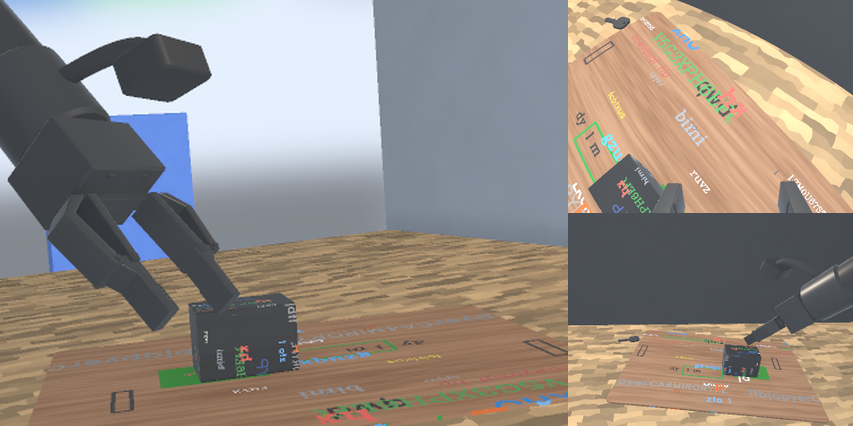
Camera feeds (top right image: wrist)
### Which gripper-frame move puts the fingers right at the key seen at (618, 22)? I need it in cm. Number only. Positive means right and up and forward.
-15.9, 13.9, 19.4

